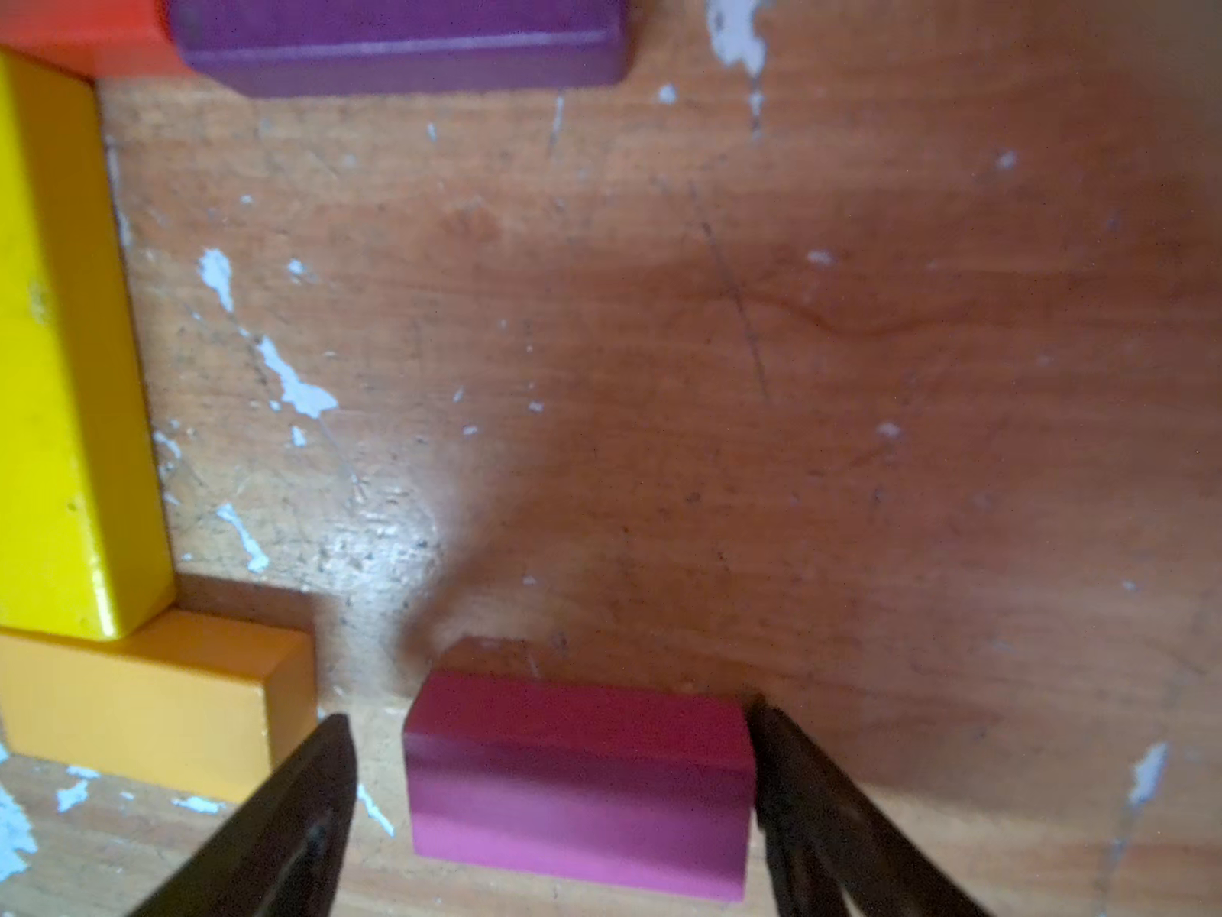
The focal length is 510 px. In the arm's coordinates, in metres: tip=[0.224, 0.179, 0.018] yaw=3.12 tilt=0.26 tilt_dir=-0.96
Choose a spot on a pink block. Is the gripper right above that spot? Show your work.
Pink block: at (574, 779)
Going straight down, the gripper lands at: (557, 741)
Offset right in the image ≈ 0.004 m
Offset up in the image ≈ 0.001 m
Image right, in the arm's axes = (cos(yaw), sin(yaw)) = (cos(3.12), sin(3.12)) = (-1.000, 0.022)
Image up, in the arm's axes = (-sin(yaw), cos(yaw)) = (-0.022, -1.000)
Move = offset right × image right + offset up × image up = 0.004 × (-1.000, 0.022) + 0.001 × (-0.022, -1.000) = (-0.004, -0.001) m
New position = tip + move = (0.224, 0.179) + (-0.004, -0.001) = (0.220, 0.178) m
Distance to move = √((-0.004)² + (-0.001)²) = 0.004 m
Lined up (within 0.02 m)? 0.004 < 0.02, so yes
